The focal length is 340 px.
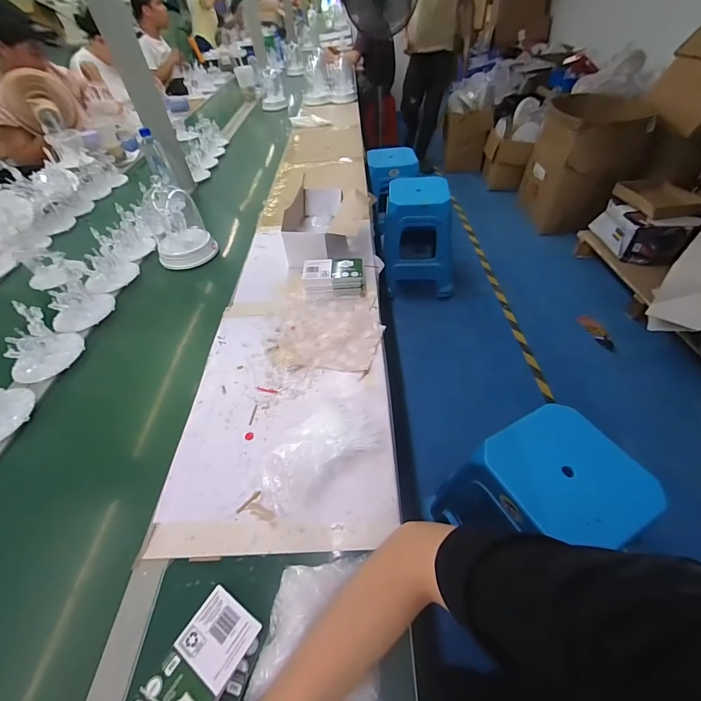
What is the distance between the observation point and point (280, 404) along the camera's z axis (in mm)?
581

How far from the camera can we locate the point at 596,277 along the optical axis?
6.402ft

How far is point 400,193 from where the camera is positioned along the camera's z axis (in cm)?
162.4

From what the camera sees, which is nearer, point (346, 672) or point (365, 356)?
point (346, 672)

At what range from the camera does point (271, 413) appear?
1.868ft

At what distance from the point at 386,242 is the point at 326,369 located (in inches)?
52.33

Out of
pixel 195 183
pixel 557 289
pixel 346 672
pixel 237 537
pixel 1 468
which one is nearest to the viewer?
pixel 346 672

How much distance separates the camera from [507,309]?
1805 millimetres

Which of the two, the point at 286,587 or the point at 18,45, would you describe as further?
the point at 18,45

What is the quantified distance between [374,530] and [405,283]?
1756 millimetres

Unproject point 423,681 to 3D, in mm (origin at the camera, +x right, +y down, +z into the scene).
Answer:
(75, 336, 343)

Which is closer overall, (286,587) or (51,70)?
(286,587)

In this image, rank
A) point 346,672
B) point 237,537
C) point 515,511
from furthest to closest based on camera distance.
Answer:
point 515,511
point 237,537
point 346,672

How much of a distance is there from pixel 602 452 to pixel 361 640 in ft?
2.251

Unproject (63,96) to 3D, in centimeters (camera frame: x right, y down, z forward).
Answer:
(-122.9, -108.5, 144.2)

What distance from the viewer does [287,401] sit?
1.915ft

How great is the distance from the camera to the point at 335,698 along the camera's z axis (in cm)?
29.2

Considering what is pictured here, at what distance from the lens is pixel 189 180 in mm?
1228

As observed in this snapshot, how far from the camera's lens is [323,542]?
43.1 centimetres

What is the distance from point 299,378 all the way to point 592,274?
82.78 inches

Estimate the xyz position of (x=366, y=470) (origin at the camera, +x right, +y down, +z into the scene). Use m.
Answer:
(0.023, 0.175, 0.490)

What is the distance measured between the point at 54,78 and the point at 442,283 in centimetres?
192.8

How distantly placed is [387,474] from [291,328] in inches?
14.01
